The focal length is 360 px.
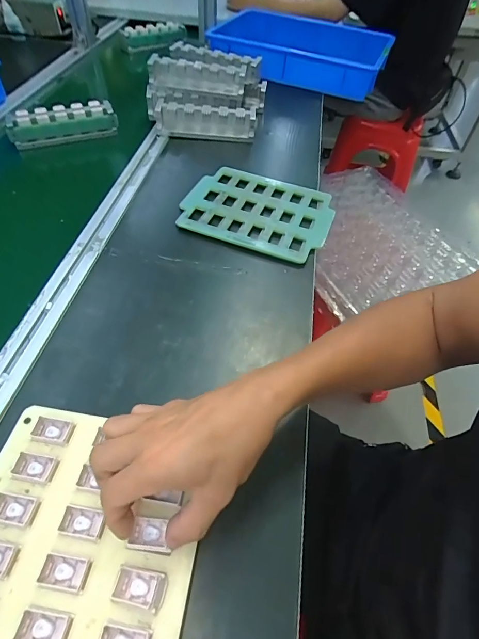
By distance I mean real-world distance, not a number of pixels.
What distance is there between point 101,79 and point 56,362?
40.23 inches

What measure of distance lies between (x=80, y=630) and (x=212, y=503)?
12.0 cm

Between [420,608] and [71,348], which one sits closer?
[420,608]

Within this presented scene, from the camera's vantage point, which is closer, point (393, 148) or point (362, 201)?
point (362, 201)

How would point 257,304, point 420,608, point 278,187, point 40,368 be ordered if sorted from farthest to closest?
point 278,187
point 257,304
point 40,368
point 420,608

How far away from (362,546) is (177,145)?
72.8cm

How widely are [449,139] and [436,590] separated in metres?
2.261

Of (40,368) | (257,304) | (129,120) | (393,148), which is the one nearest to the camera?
(40,368)

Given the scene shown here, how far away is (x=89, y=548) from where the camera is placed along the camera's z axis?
26.9 cm

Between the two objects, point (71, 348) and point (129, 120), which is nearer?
point (71, 348)

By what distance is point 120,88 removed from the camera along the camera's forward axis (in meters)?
1.181

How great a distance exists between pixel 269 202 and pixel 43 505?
0.487m

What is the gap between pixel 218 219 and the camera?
0.560m

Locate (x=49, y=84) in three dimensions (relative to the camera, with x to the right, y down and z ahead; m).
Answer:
(-0.469, -0.581, 0.897)

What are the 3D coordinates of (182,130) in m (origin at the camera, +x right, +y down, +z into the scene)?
(-0.111, -0.371, 0.712)

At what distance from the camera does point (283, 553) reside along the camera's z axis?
31.1cm

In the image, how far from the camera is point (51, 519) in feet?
0.915

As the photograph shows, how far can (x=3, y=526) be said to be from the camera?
274 millimetres

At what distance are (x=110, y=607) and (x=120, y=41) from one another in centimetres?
130.1

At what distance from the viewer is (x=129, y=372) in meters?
0.390

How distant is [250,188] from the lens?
0.620 m

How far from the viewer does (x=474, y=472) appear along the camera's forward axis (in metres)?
0.267

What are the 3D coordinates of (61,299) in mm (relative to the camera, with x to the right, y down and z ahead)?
(-218, -25, 444)
